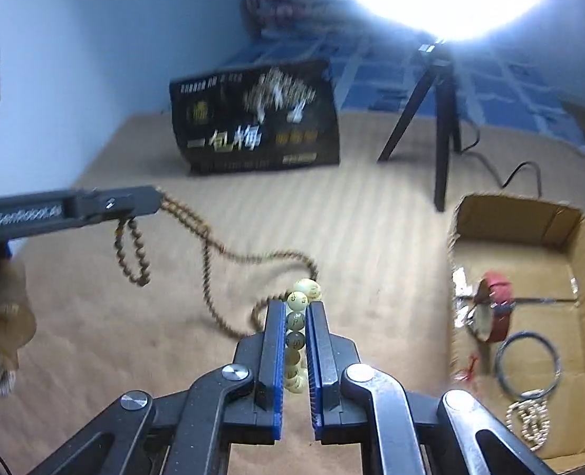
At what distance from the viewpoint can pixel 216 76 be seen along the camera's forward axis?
397 mm

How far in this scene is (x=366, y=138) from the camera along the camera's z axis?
49.0 centimetres

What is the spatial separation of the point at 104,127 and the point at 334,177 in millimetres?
532

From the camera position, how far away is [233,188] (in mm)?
452

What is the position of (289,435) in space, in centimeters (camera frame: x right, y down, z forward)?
(-0.2, 16.5, 23.4)

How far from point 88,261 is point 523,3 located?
0.616 metres

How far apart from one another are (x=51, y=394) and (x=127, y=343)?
0.132 m

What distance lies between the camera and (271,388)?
0.233ft

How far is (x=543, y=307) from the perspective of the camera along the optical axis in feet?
0.829

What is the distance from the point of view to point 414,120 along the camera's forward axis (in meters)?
0.507

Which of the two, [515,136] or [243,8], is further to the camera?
[243,8]

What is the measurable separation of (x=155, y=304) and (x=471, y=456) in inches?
13.92

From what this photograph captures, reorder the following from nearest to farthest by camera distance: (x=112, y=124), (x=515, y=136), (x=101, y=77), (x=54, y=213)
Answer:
(x=54, y=213) < (x=515, y=136) < (x=101, y=77) < (x=112, y=124)

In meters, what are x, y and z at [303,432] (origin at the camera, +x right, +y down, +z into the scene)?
(0.009, 0.162, 0.235)

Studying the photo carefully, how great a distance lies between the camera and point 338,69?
0.734m

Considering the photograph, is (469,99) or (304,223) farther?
(469,99)

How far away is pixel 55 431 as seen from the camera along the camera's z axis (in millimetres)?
239

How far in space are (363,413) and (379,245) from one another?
29.8 cm

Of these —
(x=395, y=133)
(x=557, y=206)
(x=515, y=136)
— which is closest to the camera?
(x=557, y=206)

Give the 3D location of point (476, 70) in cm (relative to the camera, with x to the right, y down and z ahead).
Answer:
(49.2, -43.9, 67.9)

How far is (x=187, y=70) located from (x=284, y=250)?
0.727 m

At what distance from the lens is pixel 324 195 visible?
1.366ft

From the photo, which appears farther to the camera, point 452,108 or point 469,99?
point 469,99
